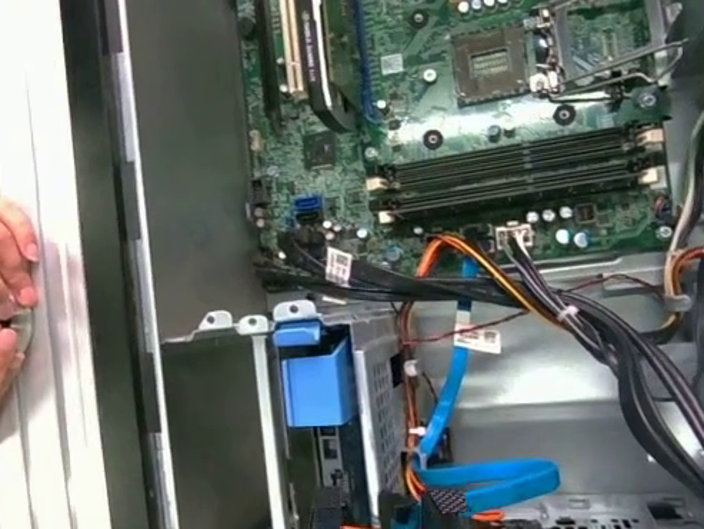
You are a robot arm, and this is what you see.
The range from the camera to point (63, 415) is 0.440 metres.
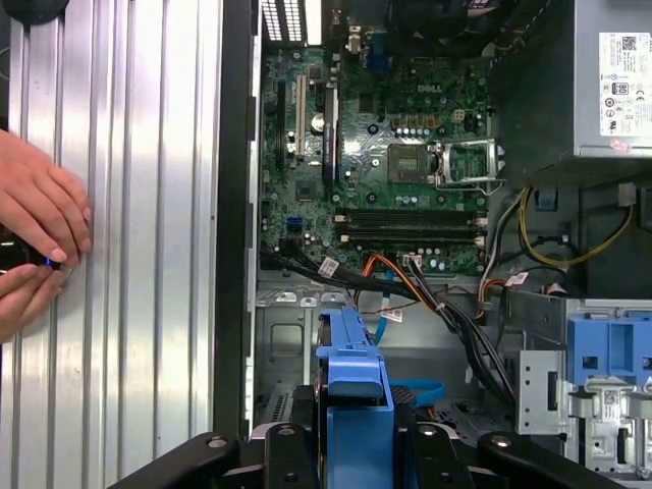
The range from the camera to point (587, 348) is 0.281 metres.
